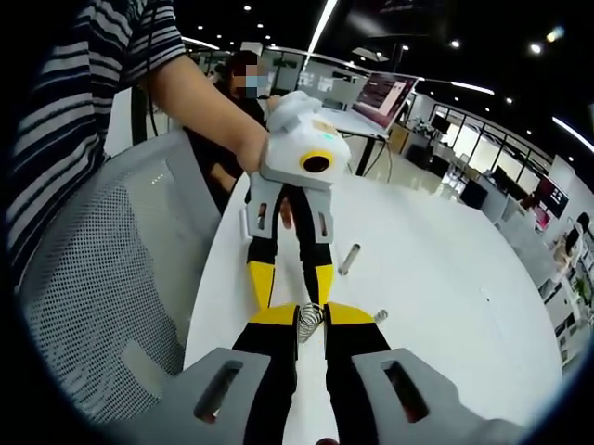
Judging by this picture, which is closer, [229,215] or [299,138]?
[299,138]

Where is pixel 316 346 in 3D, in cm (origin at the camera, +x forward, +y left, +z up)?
(19.5, -1.4, -14.6)

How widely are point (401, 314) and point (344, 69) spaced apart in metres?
5.414

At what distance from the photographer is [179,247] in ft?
0.751

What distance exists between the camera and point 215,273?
0.799 feet

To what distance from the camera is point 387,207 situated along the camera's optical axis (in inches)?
19.94

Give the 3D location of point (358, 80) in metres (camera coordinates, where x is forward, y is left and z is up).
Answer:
(3.923, -1.353, 3.565)

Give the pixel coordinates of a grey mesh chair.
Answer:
[103, 279]

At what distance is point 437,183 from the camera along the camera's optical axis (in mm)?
3624

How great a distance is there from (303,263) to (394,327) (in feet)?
0.574

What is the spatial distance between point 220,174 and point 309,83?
4.565 metres

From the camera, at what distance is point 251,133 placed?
203 millimetres

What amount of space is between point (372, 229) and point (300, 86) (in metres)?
4.965

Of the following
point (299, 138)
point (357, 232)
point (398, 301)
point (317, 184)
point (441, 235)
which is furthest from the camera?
point (441, 235)

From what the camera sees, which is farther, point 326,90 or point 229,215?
point 326,90

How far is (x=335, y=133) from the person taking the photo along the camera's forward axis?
15.6 cm

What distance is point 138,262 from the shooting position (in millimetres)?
159

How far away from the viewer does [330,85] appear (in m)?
4.023
